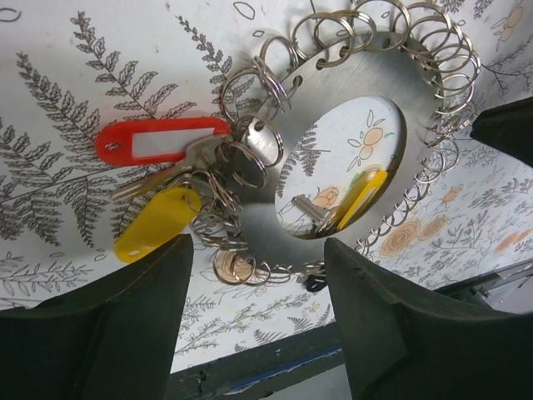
- Which is at less depth: the yellow-tagged key at [169, 212] or the red-tagged key at [127, 143]?
= red-tagged key
- How long does the red-tagged key at [127, 143] measure from end to end in centimeters? Digits only.
= 3.9
- Straight-line distance, the yellow-tagged key at [169, 212] to the red-tagged key at [127, 143] in centimeters? Digits only.
= 3.7
